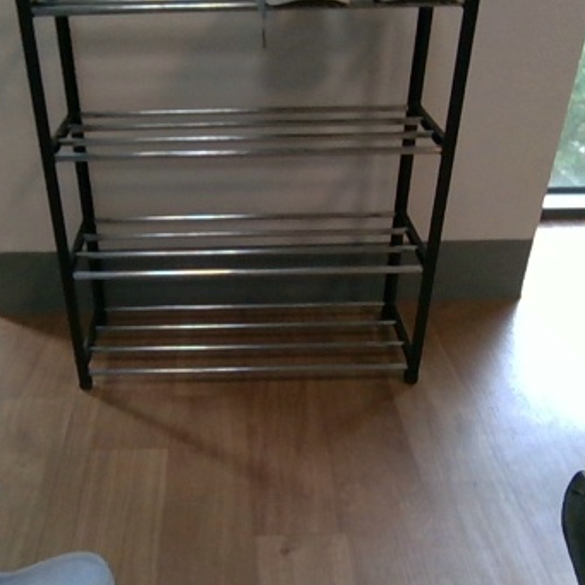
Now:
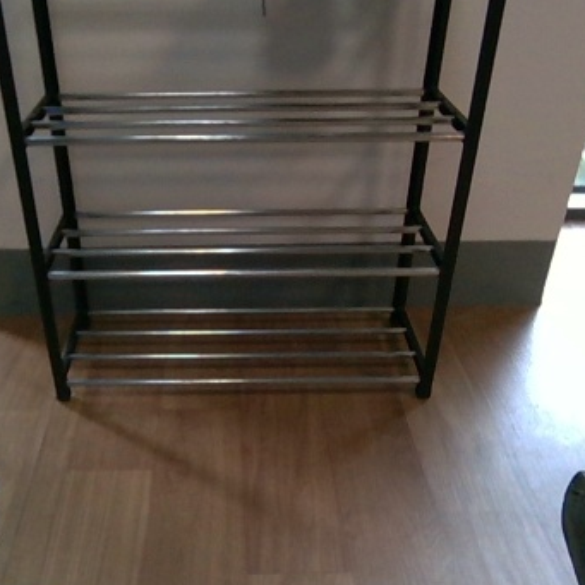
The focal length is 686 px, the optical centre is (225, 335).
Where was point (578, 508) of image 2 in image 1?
on the gripper
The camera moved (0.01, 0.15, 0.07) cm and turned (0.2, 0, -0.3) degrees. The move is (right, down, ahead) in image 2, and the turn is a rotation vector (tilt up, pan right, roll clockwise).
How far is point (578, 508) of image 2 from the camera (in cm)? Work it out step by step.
Match in image 1: it moves with the camera, so can't triangulate
Estimated depth ≈ 9.5 cm
